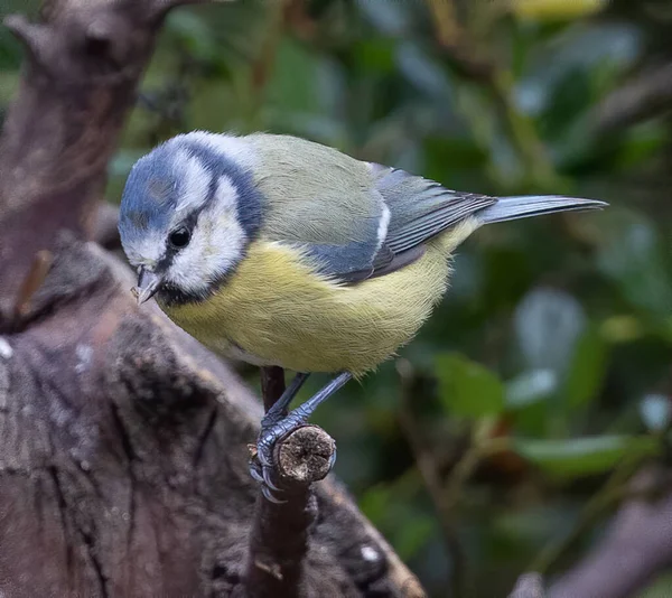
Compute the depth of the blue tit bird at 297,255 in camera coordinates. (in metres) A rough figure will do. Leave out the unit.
0.32
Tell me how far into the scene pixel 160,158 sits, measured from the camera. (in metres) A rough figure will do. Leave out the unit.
0.32
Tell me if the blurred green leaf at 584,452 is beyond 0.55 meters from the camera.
nope
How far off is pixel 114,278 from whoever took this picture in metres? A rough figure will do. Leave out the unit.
0.35
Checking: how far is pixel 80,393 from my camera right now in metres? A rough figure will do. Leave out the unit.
0.33
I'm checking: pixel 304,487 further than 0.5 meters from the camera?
nope
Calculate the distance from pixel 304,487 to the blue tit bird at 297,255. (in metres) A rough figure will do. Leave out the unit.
0.06
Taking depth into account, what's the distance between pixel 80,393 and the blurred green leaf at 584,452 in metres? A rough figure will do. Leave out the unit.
0.12
